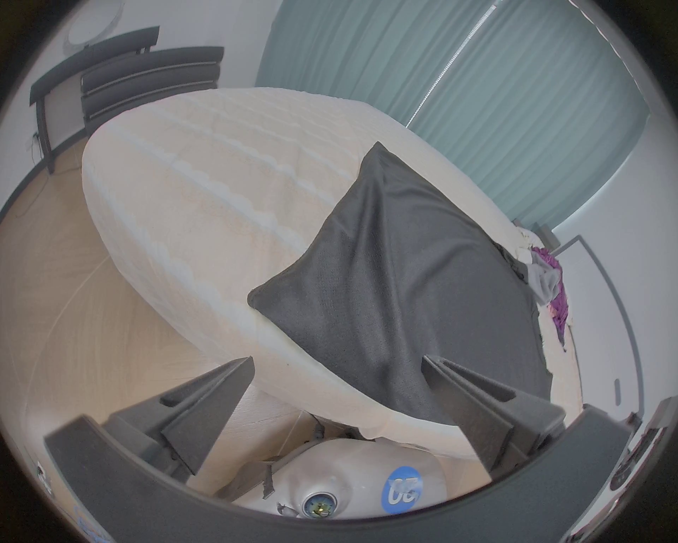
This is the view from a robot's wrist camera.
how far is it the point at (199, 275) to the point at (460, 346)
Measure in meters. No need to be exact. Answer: ~0.25 m
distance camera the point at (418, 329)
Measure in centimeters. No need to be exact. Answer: ~15 cm
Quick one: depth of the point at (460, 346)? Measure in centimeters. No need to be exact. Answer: ~16 cm
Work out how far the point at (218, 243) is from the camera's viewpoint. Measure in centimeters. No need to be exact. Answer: ~12 cm
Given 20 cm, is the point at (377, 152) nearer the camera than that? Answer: no
